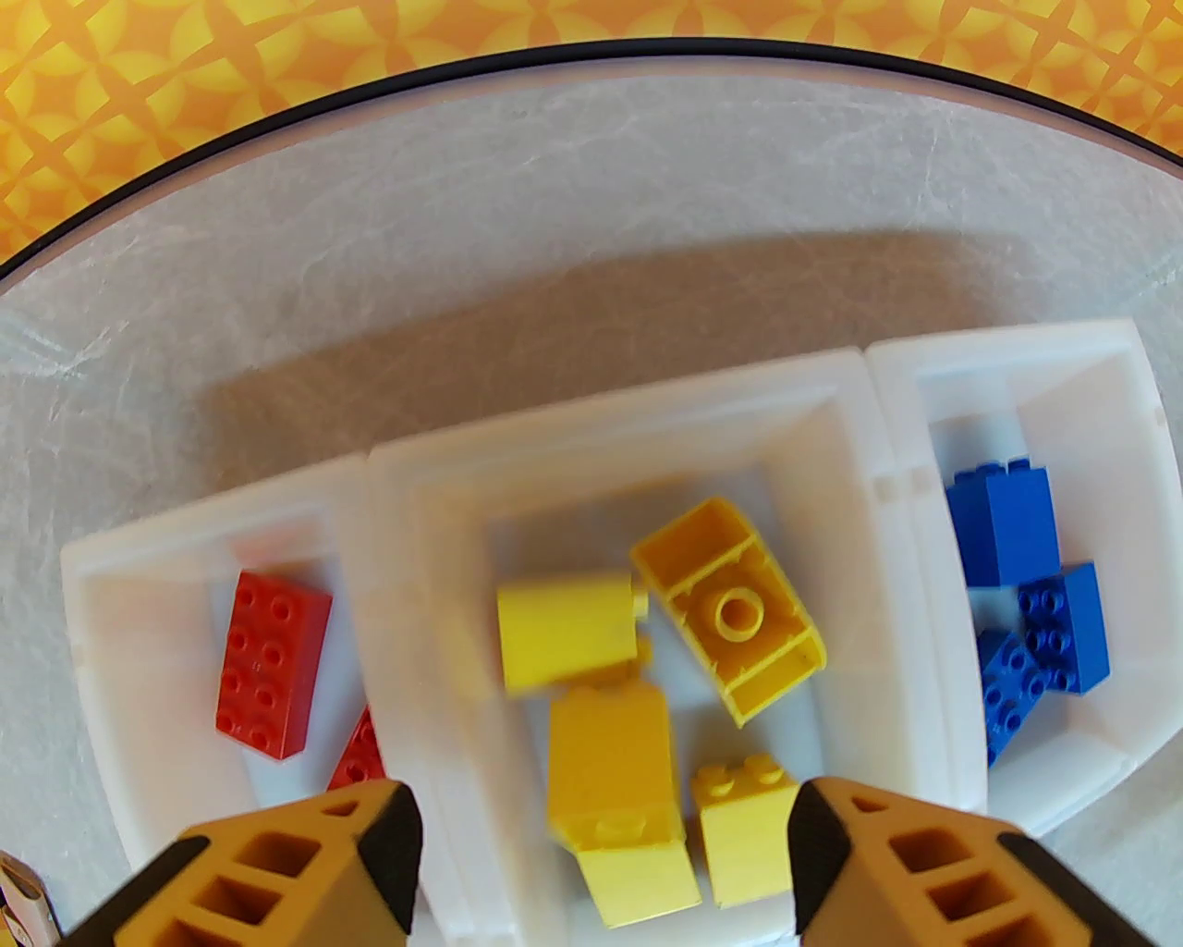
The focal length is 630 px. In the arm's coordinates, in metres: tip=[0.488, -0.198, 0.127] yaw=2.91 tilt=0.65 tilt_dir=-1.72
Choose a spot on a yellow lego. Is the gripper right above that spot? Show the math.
Yellow lego: pixel (708, 567)
Where the gripper would land: (572, 708)
Gap right in the image: about 0.037 m
Gap up in the image: about 0.039 m
Image right, in the arm's axes = (cos(yaw), sin(yaw)) = (cos(2.91), sin(2.91)) = (-0.973, 0.230)
Image up, in the arm's axes = (-sin(yaw), cos(yaw)) = (-0.230, -0.973)
Move = gap right * image right + gap up * image up = 0.037 * (-0.973, 0.230) + 0.039 * (-0.230, -0.973) = (-0.045, -0.029) m
New position = tip + move = (0.488, -0.198) + (-0.045, -0.029) = (0.443, -0.227) m
Length of the move = sqrt((-0.045)^2 + (-0.029)^2) = 0.054 m
Lined up (within 0.02 m)? 0.054 >= 0.02, so no
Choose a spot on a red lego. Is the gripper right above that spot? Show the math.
Red lego: pixel (277, 620)
Where the gripper would land: (572, 708)
Gap right in the image: about -0.101 m
Gap up in the image: about 0.020 m
Image right, in the arm's axes = (cos(yaw), sin(yaw)) = (cos(2.91), sin(2.91)) = (-0.973, 0.230)
Image up, in the arm's axes = (-sin(yaw), cos(yaw)) = (-0.230, -0.973)
Move = gap right * image right + gap up * image up = -0.101 * (-0.973, 0.230) + 0.020 * (-0.230, -0.973) = (0.094, -0.043) m
New position = tip + move = (0.488, -0.198) + (0.094, -0.043) = (0.582, -0.241) m
Length of the move = sqrt(0.094^2 + (-0.043)^2) = 0.103 m
Lined up (within 0.02 m)? 0.103 >= 0.02, so no
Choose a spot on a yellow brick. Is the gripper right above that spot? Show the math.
Yellow brick: pixel (573, 626)
Where the gripper would land: (572, 708)
Gap right in the image: about 0.000 m
Gap up in the image: about 0.023 m
Image right, in the arm's axes = (cos(yaw), sin(yaw)) = (cos(2.91), sin(2.91)) = (-0.973, 0.230)
Image up, in the arm's axes = (-sin(yaw), cos(yaw)) = (-0.230, -0.973)
Move = gap right * image right + gap up * image up = 0.000 * (-0.973, 0.230) + 0.023 * (-0.230, -0.973) = (-0.005, -0.022) m
New position = tip + move = (0.488, -0.198) + (-0.005, -0.022) = (0.483, -0.220) m
Length of the move = sqrt((-0.005)^2 + (-0.022)^2) = 0.023 m
Lined up (within 0.02 m)? 0.023 >= 0.02, so no
